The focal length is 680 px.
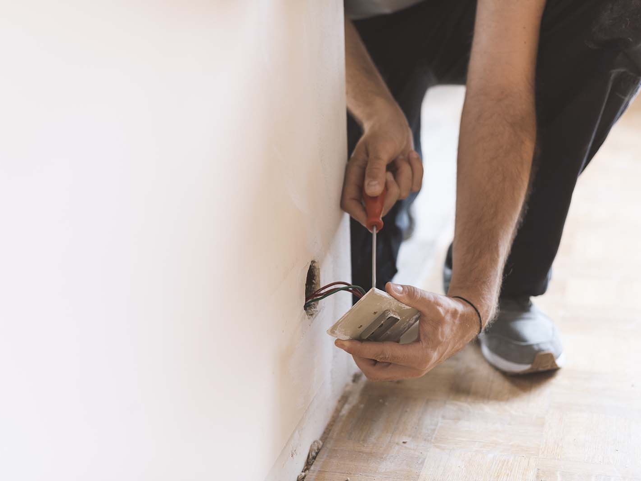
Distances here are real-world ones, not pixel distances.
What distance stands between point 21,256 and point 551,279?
1079 millimetres

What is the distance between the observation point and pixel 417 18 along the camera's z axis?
122cm

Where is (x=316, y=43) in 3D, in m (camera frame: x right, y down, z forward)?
(0.00, -0.23, 0.79)

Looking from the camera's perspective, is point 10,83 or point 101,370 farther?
point 101,370

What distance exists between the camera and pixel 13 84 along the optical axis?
378mm

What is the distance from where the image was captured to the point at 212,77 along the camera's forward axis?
0.57 metres

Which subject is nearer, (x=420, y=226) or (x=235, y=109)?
(x=235, y=109)

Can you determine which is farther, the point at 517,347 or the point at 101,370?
the point at 517,347

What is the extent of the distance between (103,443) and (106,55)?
0.26 meters

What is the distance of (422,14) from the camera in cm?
122

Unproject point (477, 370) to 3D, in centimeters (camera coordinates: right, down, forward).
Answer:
(24, 20, 106)

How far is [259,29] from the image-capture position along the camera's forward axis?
0.64 m

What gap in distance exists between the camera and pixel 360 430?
3.00ft

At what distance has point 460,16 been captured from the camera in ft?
3.87

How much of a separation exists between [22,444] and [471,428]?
645 mm

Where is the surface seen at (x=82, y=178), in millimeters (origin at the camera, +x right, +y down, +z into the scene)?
(-150, -39, 432)

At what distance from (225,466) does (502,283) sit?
24.9 inches

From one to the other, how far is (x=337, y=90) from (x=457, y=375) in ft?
1.56

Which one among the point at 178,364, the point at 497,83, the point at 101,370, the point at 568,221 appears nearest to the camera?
the point at 101,370

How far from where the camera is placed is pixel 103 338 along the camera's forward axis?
0.46 m

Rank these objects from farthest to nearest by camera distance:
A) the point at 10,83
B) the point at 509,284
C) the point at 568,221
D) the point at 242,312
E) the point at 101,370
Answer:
the point at 568,221 → the point at 509,284 → the point at 242,312 → the point at 101,370 → the point at 10,83

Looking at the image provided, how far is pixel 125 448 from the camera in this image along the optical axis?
50cm

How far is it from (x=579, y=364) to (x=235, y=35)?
754 mm
